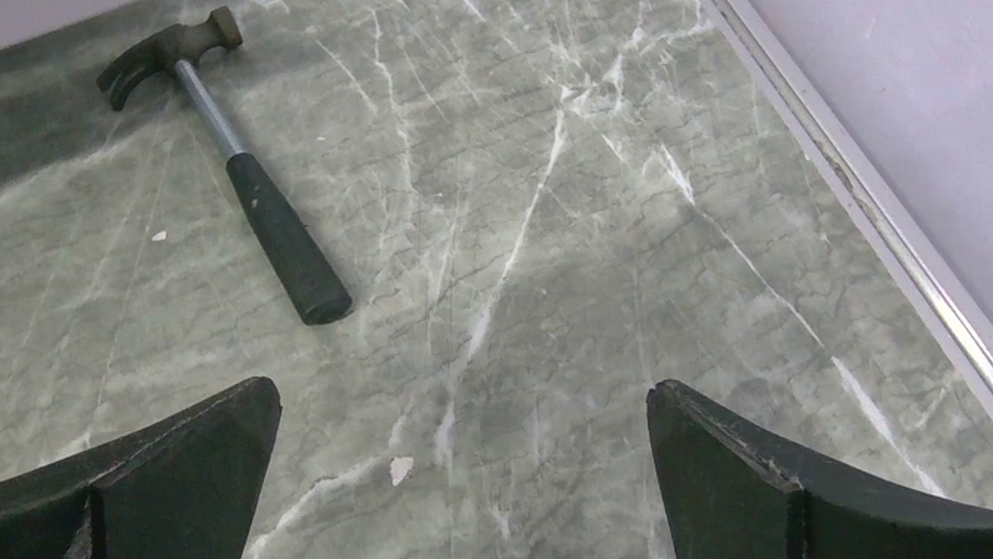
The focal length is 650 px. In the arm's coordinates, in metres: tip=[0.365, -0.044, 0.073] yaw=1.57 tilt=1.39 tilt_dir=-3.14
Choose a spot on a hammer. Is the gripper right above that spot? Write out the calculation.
Hammer: at (168, 52)
Spot straight below the gripper: (473, 474)
Gap right in the picture ≈ -0.135 m
Gap up in the picture ≈ 0.179 m
Picture right, in the arm's axes = (cos(yaw), sin(yaw)) = (cos(1.57), sin(1.57)) = (0.001, 1.000)
Picture up, in the arm's axes = (-sin(yaw), cos(yaw)) = (-1.000, 0.001)
Move = gap right × picture right + gap up × picture up = -0.135 × (0.001, 1.000) + 0.179 × (-1.000, 0.001) = (-0.179, -0.135) m
New position = tip + move = (0.365, -0.044) + (-0.179, -0.135) = (0.186, -0.179) m
Length of the move = √((-0.179)² + (-0.135)²) = 0.224 m
Lined up (within 0.02 m)? 0.224 ≥ 0.02, so no
